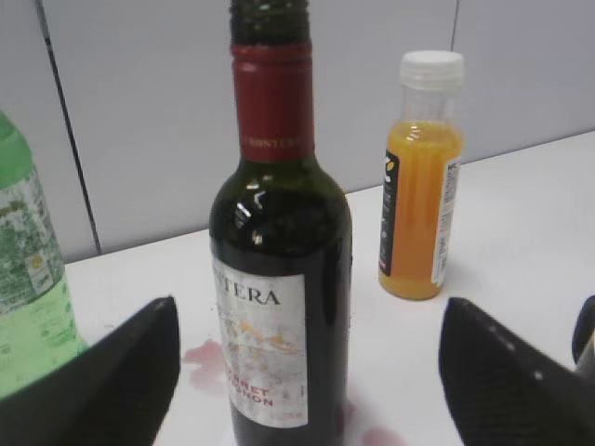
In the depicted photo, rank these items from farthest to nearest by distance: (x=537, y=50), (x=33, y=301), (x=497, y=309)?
(x=537, y=50)
(x=497, y=309)
(x=33, y=301)

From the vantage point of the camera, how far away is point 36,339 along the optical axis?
264 millimetres

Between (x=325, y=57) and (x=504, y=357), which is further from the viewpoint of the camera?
(x=325, y=57)

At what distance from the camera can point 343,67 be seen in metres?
0.47

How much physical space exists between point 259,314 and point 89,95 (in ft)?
0.93

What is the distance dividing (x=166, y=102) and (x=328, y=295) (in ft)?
0.96

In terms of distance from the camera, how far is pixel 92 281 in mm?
412

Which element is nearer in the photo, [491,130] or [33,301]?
[33,301]

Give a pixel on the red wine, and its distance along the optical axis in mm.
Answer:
[279, 222], 183 mm

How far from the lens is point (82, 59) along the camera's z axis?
371 millimetres

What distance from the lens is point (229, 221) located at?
0.630 feet

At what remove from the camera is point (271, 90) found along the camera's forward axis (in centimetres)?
17.0

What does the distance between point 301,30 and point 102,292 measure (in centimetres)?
31.8

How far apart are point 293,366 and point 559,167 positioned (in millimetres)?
530

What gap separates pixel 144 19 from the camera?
1.239 feet

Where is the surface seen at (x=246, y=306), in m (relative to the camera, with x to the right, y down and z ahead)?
(-0.023, 0.042, 0.200)

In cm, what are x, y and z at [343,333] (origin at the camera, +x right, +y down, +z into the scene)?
(2.1, 6.0, 22.1)

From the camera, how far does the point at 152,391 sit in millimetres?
101
